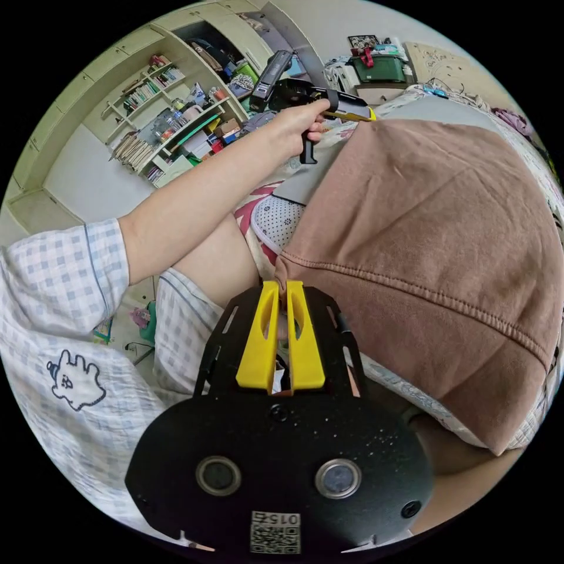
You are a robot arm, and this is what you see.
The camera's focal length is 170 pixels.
the spot at pixel (302, 180) camera distance - 255 mm
the spot at pixel (333, 204) camera distance - 199 mm
the spot at pixel (298, 192) camera distance - 243 mm
the spot at pixel (168, 163) camera distance - 1325 mm
the spot at pixel (335, 197) camera distance - 199 mm
